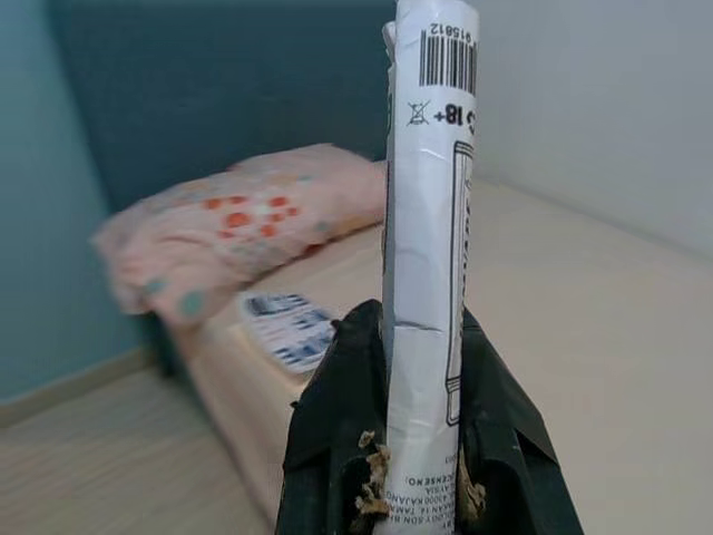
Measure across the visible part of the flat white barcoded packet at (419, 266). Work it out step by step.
True span ≈ 1.3 cm
Opposite edges: (384, 266), (466, 268)
Span in the image = √((466 − 384)² + (268 − 266)²) = 82 px
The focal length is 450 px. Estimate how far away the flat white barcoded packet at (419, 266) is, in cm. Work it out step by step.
Distance from the camera = focal length × true span / span in the image = 450 × 1.3 / 82 = 7.1 cm
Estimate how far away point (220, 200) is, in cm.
85.0
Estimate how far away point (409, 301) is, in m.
0.07
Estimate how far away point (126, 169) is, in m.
0.95
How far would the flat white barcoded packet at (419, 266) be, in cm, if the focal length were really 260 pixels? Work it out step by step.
Distance from the camera = focal length × true span / span in the image = 260 × 1.3 / 82 = 4.1 cm
